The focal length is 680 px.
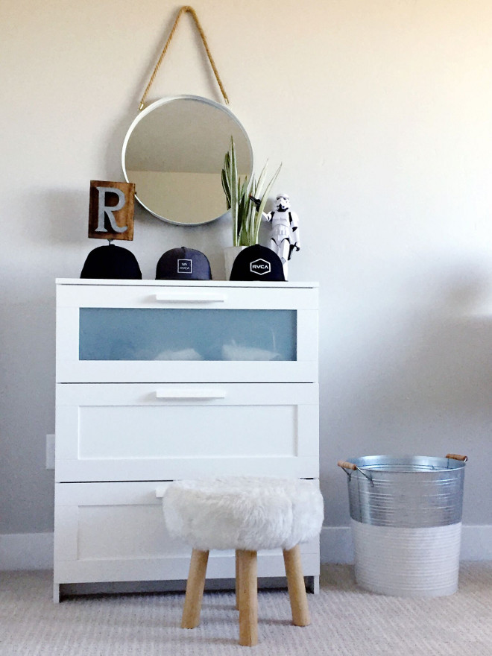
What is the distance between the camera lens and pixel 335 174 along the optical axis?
94.0 inches

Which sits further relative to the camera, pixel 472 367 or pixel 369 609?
pixel 472 367

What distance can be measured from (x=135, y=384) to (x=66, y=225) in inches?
26.8

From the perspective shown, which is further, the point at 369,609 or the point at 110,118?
the point at 110,118

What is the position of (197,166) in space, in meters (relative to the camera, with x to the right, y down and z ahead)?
(-0.16, -0.54, 2.30)

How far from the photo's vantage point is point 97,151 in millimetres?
2289

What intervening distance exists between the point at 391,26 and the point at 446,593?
74.1 inches

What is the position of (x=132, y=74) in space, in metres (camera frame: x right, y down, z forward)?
(-0.38, -0.85, 2.31)

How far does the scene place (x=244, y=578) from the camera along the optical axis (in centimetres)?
159

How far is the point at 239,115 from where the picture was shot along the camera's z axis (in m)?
2.35

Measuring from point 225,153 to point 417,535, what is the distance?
1.36 metres

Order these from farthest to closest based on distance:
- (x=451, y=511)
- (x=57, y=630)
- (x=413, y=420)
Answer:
(x=413, y=420) > (x=451, y=511) > (x=57, y=630)

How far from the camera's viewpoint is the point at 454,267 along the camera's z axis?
7.98 ft

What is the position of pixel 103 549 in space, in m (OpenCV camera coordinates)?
(-0.39, 0.61, 1.87)

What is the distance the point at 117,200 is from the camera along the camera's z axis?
213cm

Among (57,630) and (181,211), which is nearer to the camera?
(57,630)

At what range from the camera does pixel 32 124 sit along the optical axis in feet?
7.45

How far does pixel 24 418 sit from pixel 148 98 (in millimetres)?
1149

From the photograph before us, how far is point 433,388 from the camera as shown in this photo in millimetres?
2406

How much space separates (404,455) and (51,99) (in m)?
1.69

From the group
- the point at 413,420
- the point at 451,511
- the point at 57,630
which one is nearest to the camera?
the point at 57,630

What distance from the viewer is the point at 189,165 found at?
90.4 inches

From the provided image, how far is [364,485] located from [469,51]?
5.20 feet
